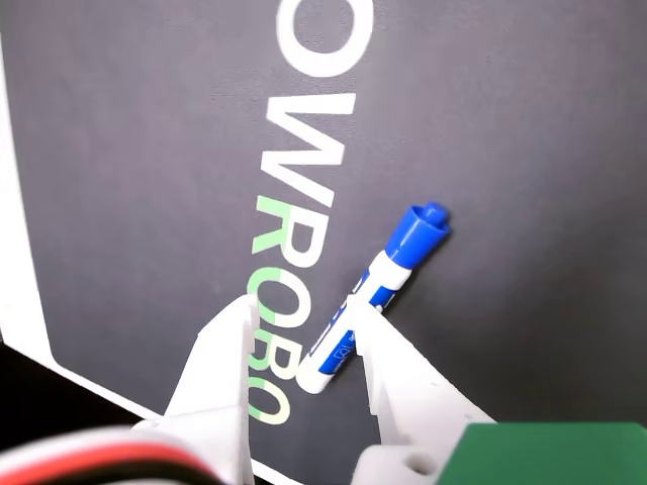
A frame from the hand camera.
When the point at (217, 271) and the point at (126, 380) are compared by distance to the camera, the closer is the point at (217, 271).
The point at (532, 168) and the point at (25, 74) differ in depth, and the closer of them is the point at (532, 168).
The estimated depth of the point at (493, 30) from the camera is 4.8 in.
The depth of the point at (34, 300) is 11.0 in.
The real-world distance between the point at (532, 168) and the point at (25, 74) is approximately 10.7 in.
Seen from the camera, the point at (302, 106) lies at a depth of 6.0 in.
